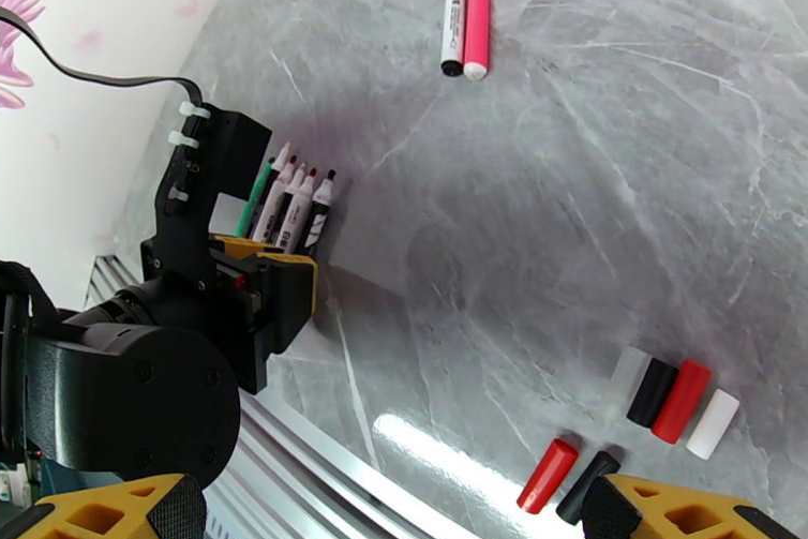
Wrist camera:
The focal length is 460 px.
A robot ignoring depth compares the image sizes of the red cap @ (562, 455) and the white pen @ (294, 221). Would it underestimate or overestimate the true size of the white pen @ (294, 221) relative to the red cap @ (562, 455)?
underestimate
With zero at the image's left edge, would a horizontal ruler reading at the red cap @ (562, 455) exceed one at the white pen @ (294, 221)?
yes
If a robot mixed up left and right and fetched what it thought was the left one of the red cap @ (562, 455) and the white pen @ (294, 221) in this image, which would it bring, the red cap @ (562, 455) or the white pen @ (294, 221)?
the red cap
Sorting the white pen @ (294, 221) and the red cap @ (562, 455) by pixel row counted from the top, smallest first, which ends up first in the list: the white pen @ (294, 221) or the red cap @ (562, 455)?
the white pen
